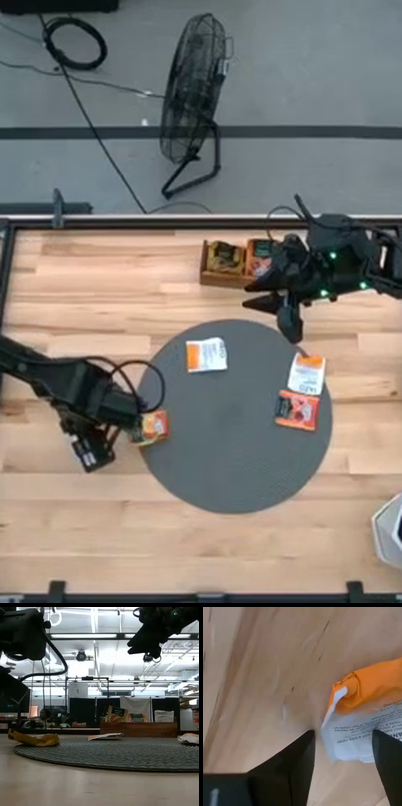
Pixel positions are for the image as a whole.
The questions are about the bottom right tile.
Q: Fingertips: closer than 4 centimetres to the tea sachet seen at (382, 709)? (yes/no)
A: yes
